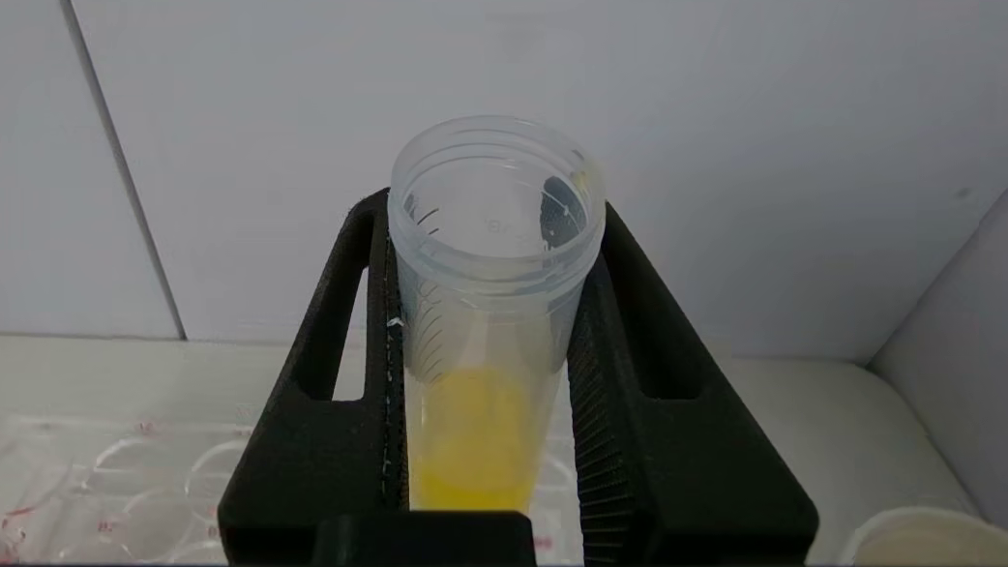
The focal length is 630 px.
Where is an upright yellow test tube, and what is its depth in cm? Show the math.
Pixel: (485, 333)
Endpoints: (402, 311), (576, 316)
Apparent size = √((576 − 402)² + (316 − 311)²) = 174 px
Actual size ≈ 2.8 cm
Distance from the camera = focal length × actual size / apparent size = 630 × 2.8 / 174 = 10.1 cm
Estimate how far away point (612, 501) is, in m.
0.077
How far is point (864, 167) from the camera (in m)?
0.276
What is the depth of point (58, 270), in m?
0.326
